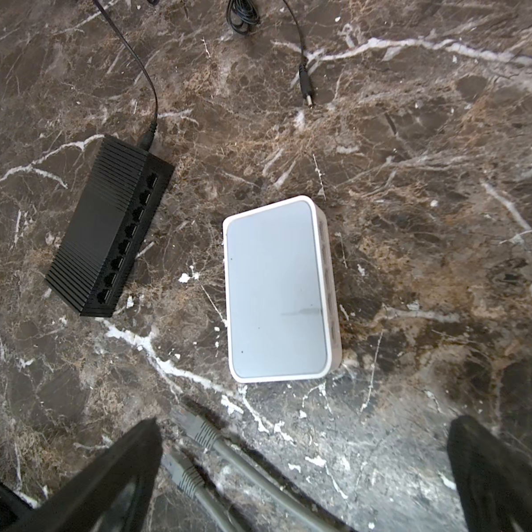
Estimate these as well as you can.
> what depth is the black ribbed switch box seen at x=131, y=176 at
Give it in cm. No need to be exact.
25 centimetres.
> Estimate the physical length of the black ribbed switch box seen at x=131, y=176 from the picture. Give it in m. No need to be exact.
0.14 metres.
